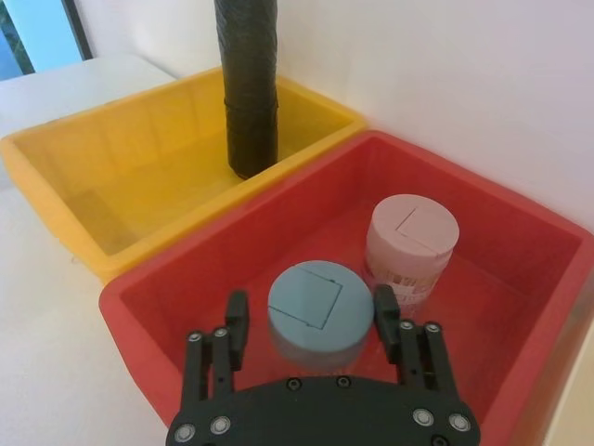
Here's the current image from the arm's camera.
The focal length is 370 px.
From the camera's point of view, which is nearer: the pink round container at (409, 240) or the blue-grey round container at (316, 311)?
Of the pink round container at (409, 240) and the blue-grey round container at (316, 311), the one in front from the camera's view is the blue-grey round container.
